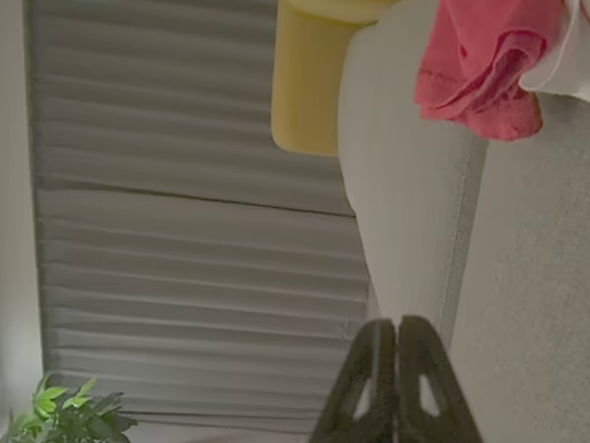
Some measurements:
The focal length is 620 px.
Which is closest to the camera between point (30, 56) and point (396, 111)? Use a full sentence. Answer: The nearer to the camera, of point (30, 56) and point (396, 111), is point (396, 111).
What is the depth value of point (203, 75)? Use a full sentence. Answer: Along the camera's viewing axis, point (203, 75) is 389 centimetres out.
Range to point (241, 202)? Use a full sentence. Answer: From the lens, point (241, 202) is about 405 centimetres away.
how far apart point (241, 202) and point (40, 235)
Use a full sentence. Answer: The direct distance between point (241, 202) and point (40, 235) works out to 125 centimetres.
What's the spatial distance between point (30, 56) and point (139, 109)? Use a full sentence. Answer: The straight-line distance between point (30, 56) and point (139, 109) is 63 centimetres.
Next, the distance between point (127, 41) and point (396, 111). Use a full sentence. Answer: The actual distance between point (127, 41) and point (396, 111) is close to 319 centimetres.
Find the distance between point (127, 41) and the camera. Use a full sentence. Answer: The camera sees point (127, 41) at a depth of 385 centimetres.
